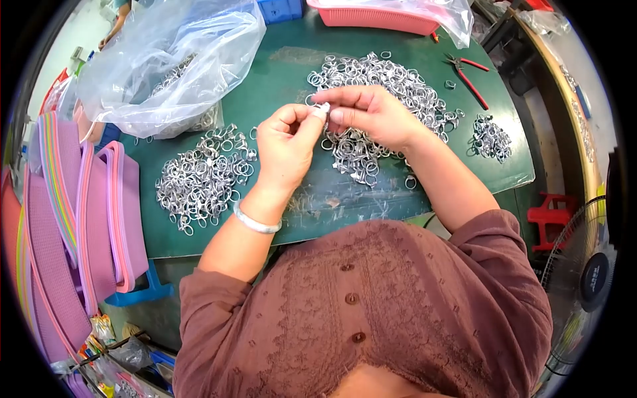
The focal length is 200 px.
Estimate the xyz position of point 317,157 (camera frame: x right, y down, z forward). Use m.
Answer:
(0.009, -0.063, 0.305)

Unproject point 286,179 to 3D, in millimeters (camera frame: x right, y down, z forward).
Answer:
(-26, -21, 213)

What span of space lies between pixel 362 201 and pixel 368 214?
0.068 feet

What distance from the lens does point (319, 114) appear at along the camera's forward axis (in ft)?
0.691

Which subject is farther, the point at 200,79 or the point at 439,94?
the point at 439,94

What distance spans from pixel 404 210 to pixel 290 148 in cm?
19.8

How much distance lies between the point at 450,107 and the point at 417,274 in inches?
12.02

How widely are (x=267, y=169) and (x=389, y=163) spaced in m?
0.187

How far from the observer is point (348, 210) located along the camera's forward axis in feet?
0.975

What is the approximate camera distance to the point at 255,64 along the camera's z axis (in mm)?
327

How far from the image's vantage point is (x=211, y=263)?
0.784 ft

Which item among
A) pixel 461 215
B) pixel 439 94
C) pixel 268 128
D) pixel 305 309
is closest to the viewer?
pixel 305 309

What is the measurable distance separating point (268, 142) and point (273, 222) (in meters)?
0.096

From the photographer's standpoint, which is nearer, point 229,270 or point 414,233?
point 414,233

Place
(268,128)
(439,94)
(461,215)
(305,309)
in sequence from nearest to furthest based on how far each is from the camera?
(305,309), (268,128), (461,215), (439,94)

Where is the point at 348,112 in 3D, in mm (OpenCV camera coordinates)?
(42, -96, 211)

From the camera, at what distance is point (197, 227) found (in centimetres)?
31.2

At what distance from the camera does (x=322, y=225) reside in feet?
0.974

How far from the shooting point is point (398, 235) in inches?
9.07

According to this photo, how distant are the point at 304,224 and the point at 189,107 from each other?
224mm

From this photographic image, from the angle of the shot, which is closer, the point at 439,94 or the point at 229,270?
the point at 229,270

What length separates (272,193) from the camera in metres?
0.220

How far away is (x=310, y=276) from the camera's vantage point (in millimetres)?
211
